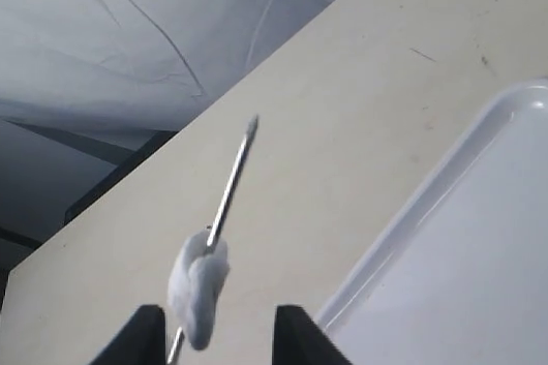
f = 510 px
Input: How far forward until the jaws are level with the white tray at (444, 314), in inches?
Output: The white tray at (444, 314): 7.3 inches.
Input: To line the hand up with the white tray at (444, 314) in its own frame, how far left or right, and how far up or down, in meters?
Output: You'd move 0.147 meters right and 0.111 meters down.
